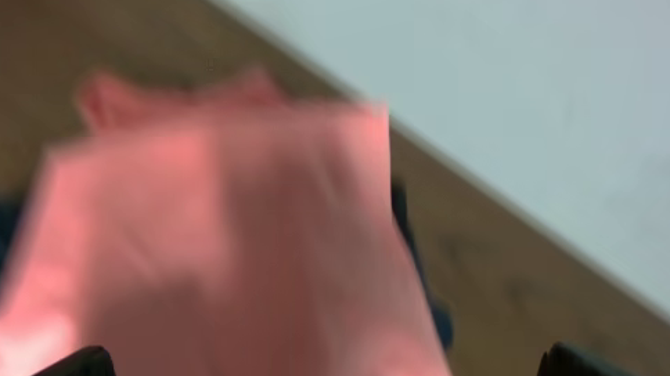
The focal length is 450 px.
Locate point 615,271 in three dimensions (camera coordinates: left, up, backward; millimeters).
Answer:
(-331, -99, -528)

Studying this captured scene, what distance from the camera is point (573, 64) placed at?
0.389 m

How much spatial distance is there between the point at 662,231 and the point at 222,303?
0.443 meters

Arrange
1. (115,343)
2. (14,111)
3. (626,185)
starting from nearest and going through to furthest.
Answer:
(115,343) → (14,111) → (626,185)

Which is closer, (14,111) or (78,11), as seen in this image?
(14,111)

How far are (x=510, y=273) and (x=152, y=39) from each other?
0.425 metres

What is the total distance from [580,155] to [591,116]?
0.047 meters

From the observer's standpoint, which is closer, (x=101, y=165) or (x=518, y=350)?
(x=101, y=165)

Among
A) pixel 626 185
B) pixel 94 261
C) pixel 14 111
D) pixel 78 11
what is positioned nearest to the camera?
pixel 94 261

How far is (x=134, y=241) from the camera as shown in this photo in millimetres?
337

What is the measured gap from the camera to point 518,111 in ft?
1.448

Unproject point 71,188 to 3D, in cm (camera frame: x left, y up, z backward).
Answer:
(19.9, -0.1, -33.5)

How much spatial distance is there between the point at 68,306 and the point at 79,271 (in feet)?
0.083

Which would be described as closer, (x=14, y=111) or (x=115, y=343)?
(x=115, y=343)

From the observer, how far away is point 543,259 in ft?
1.628

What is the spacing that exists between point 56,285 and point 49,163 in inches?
3.75

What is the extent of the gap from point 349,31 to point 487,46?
136mm

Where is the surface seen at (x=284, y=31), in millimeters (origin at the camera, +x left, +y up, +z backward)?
(55, 168, -490)

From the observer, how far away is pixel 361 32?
1.495 ft

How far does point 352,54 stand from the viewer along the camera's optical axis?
47.7cm

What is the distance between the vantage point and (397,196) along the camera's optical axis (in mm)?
450

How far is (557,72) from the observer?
400mm

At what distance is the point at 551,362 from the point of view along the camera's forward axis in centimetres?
9.1
